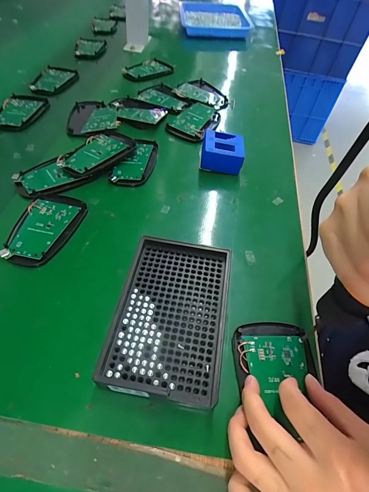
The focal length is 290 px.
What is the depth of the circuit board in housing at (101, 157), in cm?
38.5
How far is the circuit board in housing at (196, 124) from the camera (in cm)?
45.4
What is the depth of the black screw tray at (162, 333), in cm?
25.3
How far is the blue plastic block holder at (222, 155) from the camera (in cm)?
38.9
